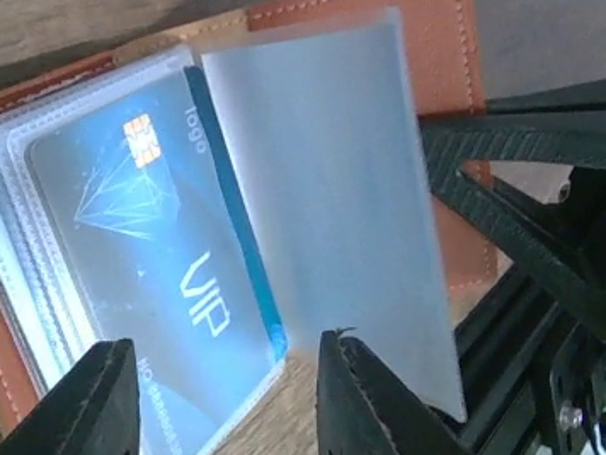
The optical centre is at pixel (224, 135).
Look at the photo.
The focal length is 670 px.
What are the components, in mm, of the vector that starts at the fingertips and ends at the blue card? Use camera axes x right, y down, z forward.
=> (-20, -24, 55)
